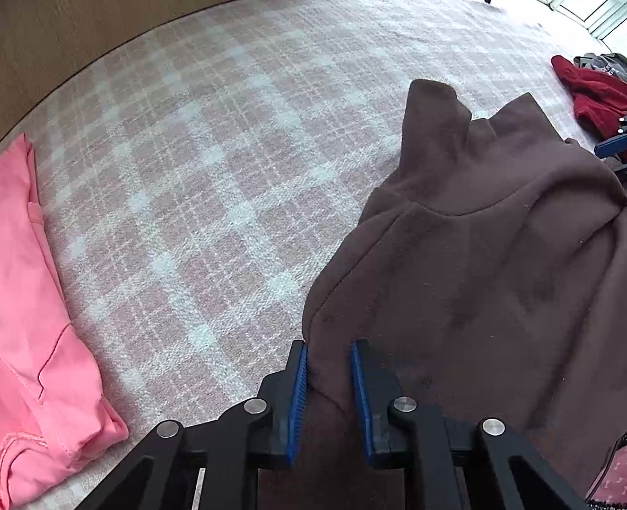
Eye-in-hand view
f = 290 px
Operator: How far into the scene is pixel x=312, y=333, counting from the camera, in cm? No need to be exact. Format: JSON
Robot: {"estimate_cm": 12}
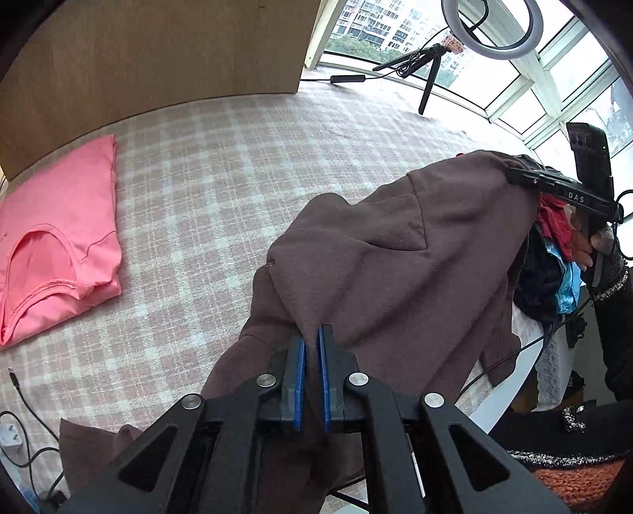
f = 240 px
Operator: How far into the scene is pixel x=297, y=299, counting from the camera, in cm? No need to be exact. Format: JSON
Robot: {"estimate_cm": 13}
